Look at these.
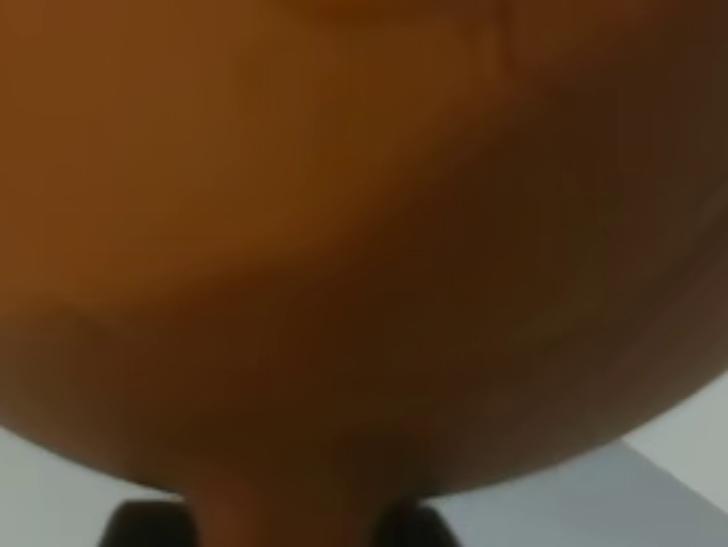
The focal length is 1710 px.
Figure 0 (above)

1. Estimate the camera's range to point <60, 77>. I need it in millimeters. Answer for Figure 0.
92
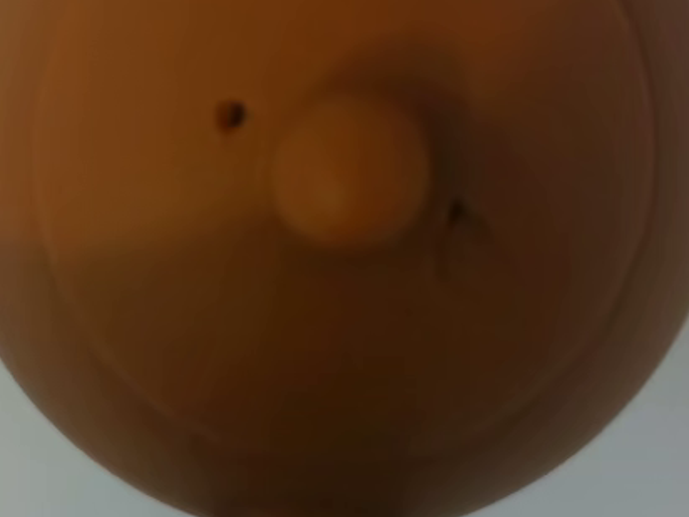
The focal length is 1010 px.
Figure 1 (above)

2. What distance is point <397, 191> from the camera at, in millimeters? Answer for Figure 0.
94
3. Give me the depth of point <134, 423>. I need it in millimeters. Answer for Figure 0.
101
